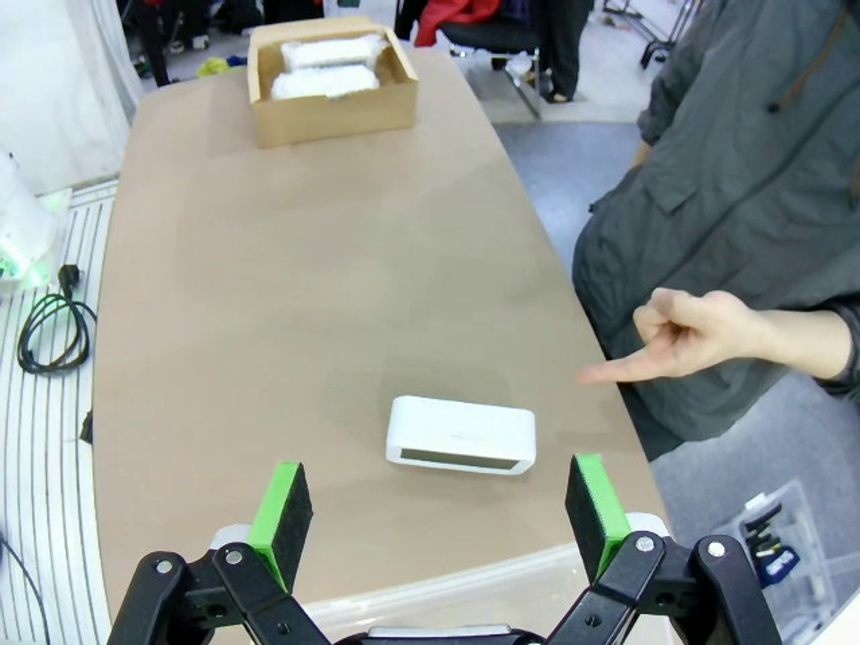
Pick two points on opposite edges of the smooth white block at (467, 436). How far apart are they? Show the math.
True size ≈ 13.3 cm
Opposite edges: (389, 428), (536, 444)
Apparent size = √((536 − 389)² + (444 − 428)²) = 148 px
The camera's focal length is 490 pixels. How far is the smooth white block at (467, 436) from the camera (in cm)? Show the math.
Distance from the camera = focal length × true size / apparent size = 490 × 13.3 / 148 = 44.0 cm
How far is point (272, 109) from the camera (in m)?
0.618
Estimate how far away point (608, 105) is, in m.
2.367
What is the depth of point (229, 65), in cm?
179.6
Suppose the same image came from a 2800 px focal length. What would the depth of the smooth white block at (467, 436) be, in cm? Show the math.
Distance from the camera = focal length × true size / apparent size = 2800 × 13.3 / 148 = 251.6 cm
